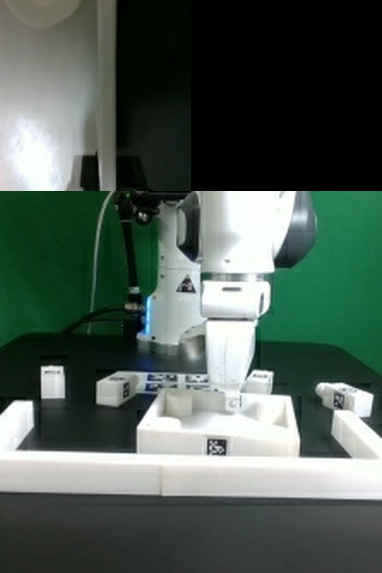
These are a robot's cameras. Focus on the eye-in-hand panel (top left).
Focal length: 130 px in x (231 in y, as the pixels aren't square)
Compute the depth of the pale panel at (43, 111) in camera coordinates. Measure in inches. About 2.9in
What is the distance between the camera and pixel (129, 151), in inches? About 3.7in
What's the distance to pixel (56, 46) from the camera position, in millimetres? About 67mm
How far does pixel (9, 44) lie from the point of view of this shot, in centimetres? About 6.7cm
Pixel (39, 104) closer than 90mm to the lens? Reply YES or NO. YES
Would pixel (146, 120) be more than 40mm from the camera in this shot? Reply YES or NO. YES
